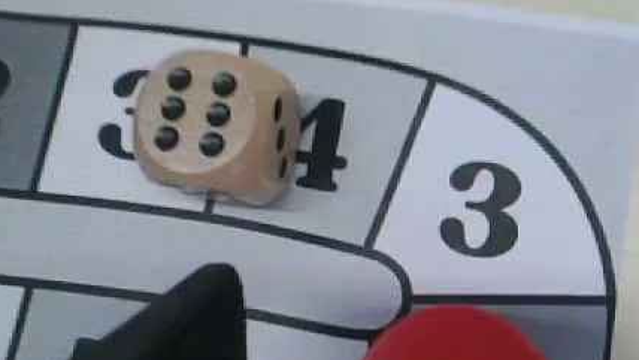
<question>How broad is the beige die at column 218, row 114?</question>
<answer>About 0.037 meters across.</answer>
